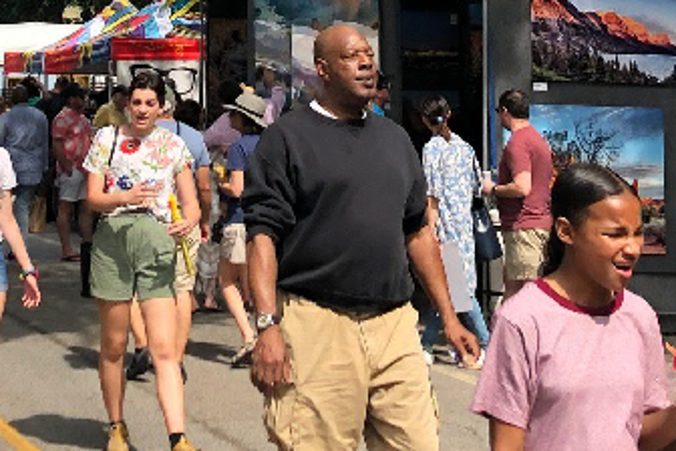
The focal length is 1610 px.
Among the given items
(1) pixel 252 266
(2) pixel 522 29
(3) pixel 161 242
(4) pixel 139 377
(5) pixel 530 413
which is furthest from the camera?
(2) pixel 522 29

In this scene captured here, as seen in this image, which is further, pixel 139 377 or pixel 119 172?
pixel 139 377

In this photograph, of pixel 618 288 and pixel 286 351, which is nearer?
pixel 618 288

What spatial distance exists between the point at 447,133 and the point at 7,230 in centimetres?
419

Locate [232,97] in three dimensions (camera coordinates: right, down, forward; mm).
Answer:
(-1169, -1407, 17890)

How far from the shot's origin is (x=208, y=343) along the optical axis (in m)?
12.4

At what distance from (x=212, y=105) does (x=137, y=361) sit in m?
7.50

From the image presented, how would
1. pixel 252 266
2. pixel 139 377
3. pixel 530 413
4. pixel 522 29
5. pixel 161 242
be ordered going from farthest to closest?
pixel 522 29 → pixel 139 377 → pixel 161 242 → pixel 252 266 → pixel 530 413

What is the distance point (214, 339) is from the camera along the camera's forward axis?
12573 mm

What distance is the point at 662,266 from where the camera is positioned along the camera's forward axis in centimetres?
1347

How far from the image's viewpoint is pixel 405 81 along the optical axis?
1583cm

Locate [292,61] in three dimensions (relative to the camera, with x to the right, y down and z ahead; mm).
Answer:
(-416, -1481, 14762)

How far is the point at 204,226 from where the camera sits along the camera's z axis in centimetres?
1145

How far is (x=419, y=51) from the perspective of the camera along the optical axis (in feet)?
52.3

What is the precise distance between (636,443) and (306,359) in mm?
1675

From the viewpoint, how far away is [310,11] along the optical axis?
14.5 meters

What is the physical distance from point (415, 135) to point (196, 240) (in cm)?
649

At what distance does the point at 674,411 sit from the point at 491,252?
858cm

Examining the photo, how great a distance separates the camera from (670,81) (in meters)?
13.6

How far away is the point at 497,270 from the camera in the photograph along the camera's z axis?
13.7 metres

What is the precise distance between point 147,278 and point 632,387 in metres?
4.81

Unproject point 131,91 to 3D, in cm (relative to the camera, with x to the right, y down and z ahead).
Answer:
(-103, -67, 809)

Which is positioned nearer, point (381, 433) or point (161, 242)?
point (381, 433)
